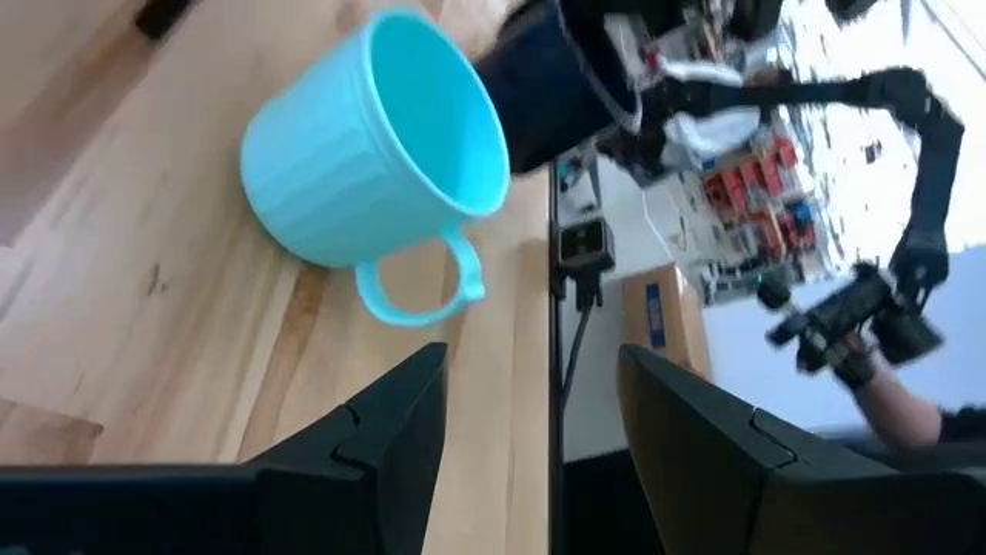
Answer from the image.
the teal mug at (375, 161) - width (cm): 11
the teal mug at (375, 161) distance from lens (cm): 17
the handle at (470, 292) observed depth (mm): 202
